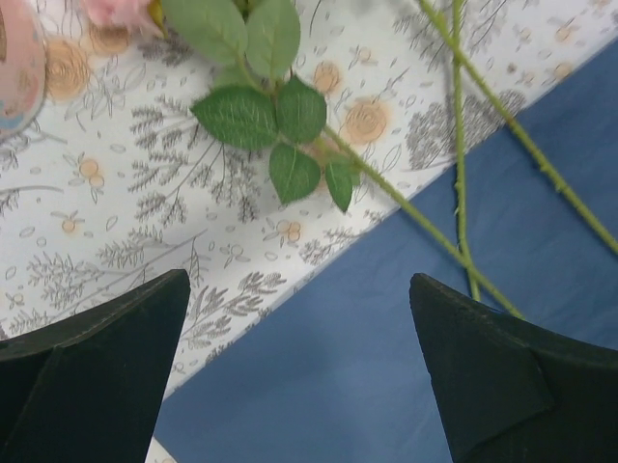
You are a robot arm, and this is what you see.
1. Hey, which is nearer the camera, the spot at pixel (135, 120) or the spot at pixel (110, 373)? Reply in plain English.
The nearer to the camera, of the spot at pixel (135, 120) and the spot at pixel (110, 373), is the spot at pixel (110, 373).
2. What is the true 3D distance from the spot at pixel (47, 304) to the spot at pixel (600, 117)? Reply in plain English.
The spot at pixel (47, 304) and the spot at pixel (600, 117) sit about 41.1 cm from each other.
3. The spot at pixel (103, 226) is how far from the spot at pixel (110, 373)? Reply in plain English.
Measured point to point, the spot at pixel (110, 373) and the spot at pixel (103, 226) are 19.6 cm apart.
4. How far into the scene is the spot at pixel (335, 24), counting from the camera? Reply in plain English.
The camera sees the spot at pixel (335, 24) at a depth of 24.7 cm.
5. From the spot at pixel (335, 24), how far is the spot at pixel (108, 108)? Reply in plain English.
Measured in 3D, the distance from the spot at pixel (335, 24) to the spot at pixel (108, 108) is 16.0 cm.
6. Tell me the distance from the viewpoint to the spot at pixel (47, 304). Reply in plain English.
By my estimate, the spot at pixel (47, 304) is 26.6 cm from the camera.
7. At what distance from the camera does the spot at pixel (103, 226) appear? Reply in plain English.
The spot at pixel (103, 226) has a depth from the camera of 26.0 cm.
